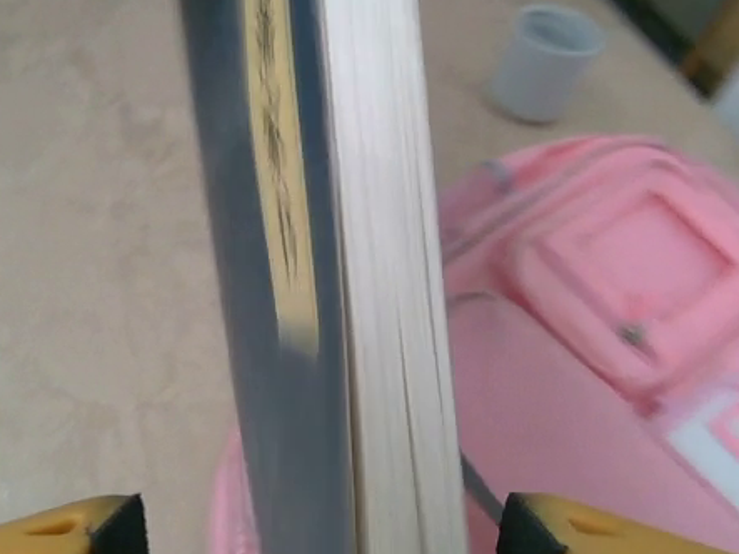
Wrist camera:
If you measured from the camera, would the point at <119, 548> or the point at <191, 479> be closer? -> point at <119, 548>
Where in the image can you see the grey cup? -> <547, 59>
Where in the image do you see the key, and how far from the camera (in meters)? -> no key in view
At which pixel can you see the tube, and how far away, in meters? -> can't see any tube
Please report the distance between the lens and the point at <34, 75>. I need it in meters. Number only. -> 0.489
